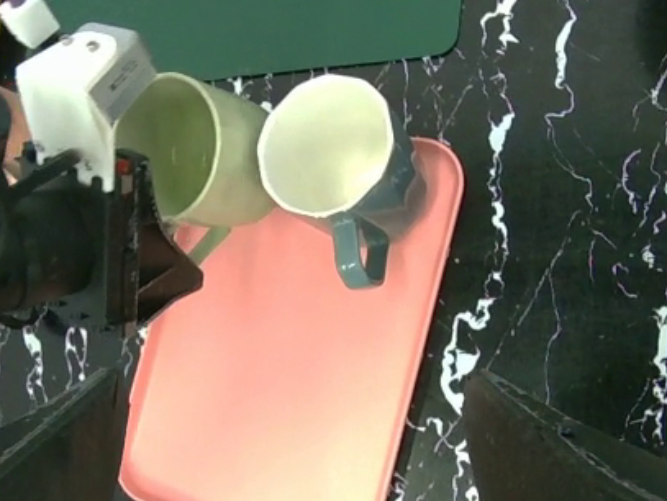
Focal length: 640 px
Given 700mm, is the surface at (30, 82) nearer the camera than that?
yes
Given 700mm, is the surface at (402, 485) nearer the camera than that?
yes
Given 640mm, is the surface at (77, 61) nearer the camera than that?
yes
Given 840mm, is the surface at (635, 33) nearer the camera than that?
yes
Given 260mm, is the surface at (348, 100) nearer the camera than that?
no
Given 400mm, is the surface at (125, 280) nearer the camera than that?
yes
